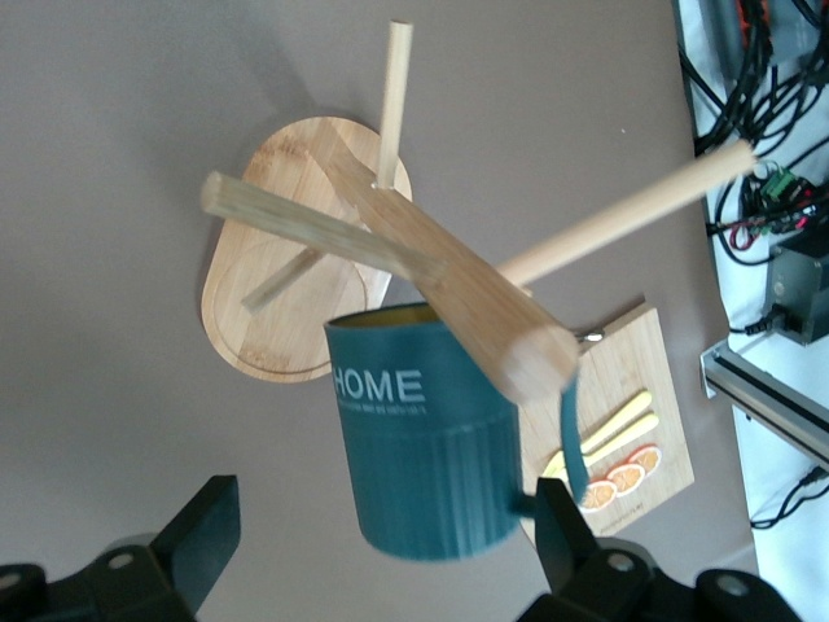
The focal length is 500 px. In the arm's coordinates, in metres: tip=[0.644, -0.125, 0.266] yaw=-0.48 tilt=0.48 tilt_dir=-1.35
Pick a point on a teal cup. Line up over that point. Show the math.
Teal cup: pixel (426, 449)
Going straight down, the gripper lands at: (362, 441)
Gap right in the picture ~ 0.021 m
Gap up in the picture ~ 0.003 m
Picture right, in the arm's axes = (cos(yaw), sin(yaw)) = (cos(-0.48), sin(-0.48)) = (0.887, -0.462)
Picture up, in the arm's axes = (-sin(yaw), cos(yaw)) = (0.462, 0.887)
Move = gap right * picture right + gap up * picture up = 0.021 * (0.887, -0.462) + 0.003 * (0.462, 0.887) = (0.020, -0.007) m
Goal = tip + move = (0.644, -0.125) + (0.020, -0.007) = (0.664, -0.132) m
Distance to move = sqrt(0.020**2 + (-0.007)**2) = 0.021 m
Already lined up (within 0.02 m)? 0.021 >= 0.02, so no
